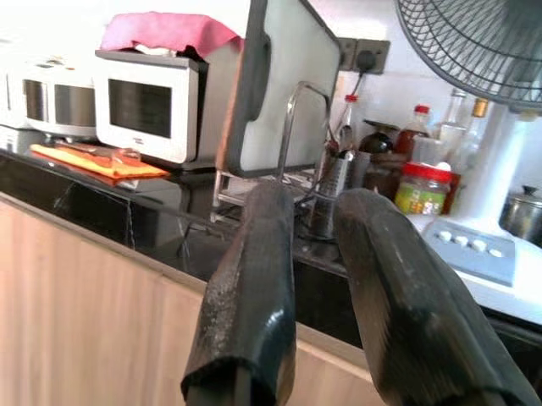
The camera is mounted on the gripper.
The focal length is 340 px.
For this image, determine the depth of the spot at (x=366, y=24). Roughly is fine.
33in
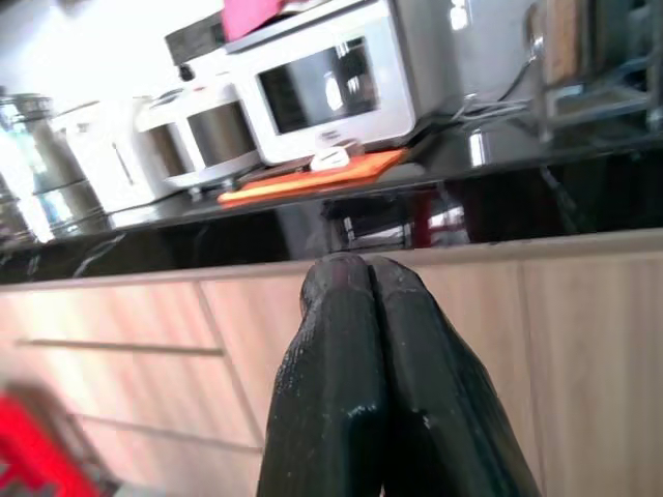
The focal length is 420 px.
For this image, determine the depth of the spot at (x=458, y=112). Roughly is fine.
35in
